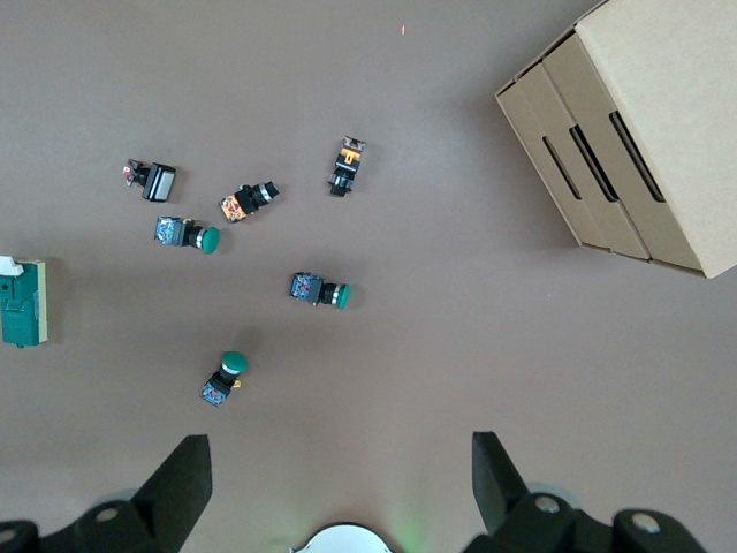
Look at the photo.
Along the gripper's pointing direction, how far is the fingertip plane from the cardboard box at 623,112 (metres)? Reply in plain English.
The remaining forward travel before the fingers are even with the cardboard box at 623,112 is 0.212 metres.
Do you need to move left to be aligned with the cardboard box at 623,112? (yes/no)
no
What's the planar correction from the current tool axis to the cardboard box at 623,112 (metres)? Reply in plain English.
The in-plane displacement from the gripper axis to the cardboard box at 623,112 amounts to 0.217 metres right and 0.170 metres up.
